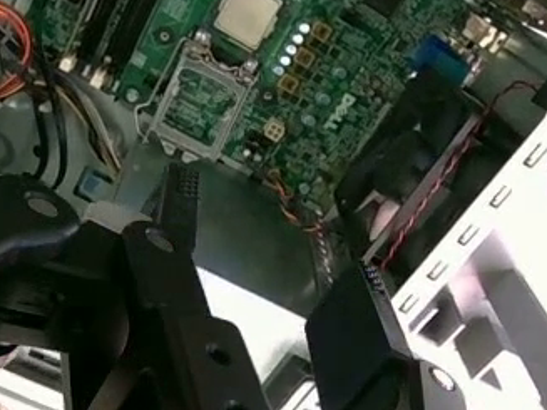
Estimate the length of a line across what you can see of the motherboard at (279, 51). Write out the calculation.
True span ≈ 25.9 cm
Opposite edges: (57, 51), (489, 51)
Apparent span = 489 - 57 = 432 px
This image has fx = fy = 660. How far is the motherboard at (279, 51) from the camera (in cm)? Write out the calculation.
Depth = focal length × true span / apparent span = 660 × 25.9 / 432 = 39.6 cm
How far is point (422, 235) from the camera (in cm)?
31.7
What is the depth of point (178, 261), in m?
0.11
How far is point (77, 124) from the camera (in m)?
0.45
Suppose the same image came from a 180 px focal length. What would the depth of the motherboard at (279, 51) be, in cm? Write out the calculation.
Depth = focal length × true span / apparent span = 180 × 25.9 / 432 = 10.8 cm
